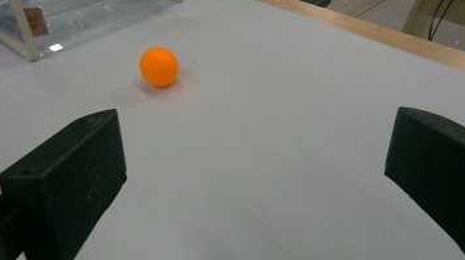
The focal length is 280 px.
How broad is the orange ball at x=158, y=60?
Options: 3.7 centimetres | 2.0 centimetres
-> 3.7 centimetres
